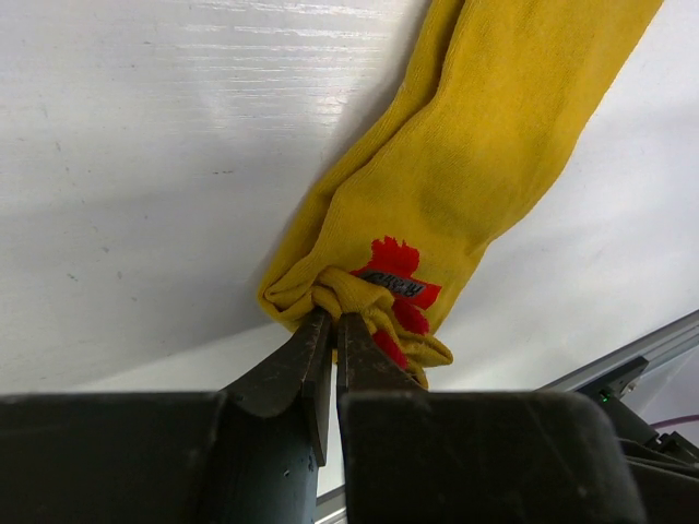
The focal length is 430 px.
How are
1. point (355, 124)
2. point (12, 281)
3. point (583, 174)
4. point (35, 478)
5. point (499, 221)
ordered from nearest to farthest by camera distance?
1. point (35, 478)
2. point (12, 281)
3. point (355, 124)
4. point (499, 221)
5. point (583, 174)

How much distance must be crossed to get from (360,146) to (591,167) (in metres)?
0.132

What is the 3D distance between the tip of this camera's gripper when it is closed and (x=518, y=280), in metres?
0.117

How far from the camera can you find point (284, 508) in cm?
6.9

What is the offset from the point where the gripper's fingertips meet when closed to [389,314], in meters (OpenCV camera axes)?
(0.019, 0.000, 0.001)

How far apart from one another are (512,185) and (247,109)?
0.295 feet

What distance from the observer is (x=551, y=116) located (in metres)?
0.134

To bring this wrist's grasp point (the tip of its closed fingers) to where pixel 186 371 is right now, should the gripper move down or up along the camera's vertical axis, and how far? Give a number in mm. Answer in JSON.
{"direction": "down", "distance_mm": 18}

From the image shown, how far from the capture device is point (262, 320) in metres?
0.145

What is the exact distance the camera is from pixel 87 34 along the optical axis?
0.257ft

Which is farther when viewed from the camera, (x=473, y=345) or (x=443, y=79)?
(x=473, y=345)

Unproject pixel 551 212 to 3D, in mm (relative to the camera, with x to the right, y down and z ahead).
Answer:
(92, -26, 197)

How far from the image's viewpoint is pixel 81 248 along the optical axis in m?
0.101

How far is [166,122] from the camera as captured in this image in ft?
0.308

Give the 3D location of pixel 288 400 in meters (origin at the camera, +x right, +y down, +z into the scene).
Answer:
(-0.011, 0.022, 0.071)

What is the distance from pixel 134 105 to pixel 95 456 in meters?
0.080

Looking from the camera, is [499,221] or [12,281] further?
[499,221]

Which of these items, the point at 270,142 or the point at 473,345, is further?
the point at 473,345

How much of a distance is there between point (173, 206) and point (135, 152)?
1.6 centimetres

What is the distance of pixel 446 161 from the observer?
4.88 inches

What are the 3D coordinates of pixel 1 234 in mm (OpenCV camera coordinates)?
(-75, -7, 90)

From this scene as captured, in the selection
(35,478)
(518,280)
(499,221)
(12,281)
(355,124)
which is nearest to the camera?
(35,478)

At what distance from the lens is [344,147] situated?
121 millimetres

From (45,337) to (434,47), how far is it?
125mm

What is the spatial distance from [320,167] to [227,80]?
3.5 centimetres

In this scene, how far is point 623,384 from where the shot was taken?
46.6 cm

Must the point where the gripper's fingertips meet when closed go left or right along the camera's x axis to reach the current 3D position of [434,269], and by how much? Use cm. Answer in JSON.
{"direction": "right", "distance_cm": 3.5}
